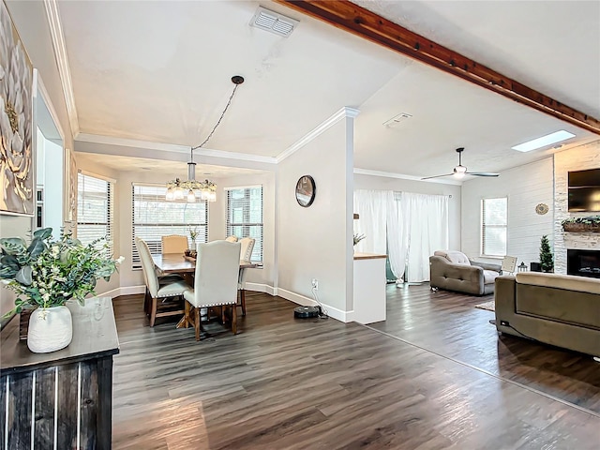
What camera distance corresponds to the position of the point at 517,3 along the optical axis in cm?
243

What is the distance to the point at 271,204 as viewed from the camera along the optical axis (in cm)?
600

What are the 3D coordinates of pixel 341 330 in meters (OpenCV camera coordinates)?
(0.50, 1.27, 3.87)

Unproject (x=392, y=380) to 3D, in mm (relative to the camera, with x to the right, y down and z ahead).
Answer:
(766, 1286, 2652)

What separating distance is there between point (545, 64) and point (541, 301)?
99.1 inches

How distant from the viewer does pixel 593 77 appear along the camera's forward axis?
3584 millimetres

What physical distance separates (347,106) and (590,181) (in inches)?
216

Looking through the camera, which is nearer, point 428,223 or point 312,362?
point 312,362

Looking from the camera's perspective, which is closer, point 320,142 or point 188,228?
point 320,142

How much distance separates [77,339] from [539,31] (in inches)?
156

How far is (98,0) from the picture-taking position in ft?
7.68

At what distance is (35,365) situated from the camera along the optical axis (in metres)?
1.11

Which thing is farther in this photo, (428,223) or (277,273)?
(428,223)

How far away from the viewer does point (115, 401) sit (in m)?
2.29

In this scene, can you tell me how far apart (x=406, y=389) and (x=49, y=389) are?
2.30 m

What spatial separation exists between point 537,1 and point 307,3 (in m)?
1.74

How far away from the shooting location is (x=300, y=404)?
229cm

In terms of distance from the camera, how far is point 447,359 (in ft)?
10.1

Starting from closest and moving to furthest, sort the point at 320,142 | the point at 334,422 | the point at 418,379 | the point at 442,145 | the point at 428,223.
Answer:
1. the point at 334,422
2. the point at 418,379
3. the point at 320,142
4. the point at 442,145
5. the point at 428,223

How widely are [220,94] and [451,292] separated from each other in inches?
228

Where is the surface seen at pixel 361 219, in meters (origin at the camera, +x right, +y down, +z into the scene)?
(1.38, -0.12, 7.19)

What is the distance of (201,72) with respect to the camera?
3.26m

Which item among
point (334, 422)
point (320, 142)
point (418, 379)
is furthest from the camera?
point (320, 142)
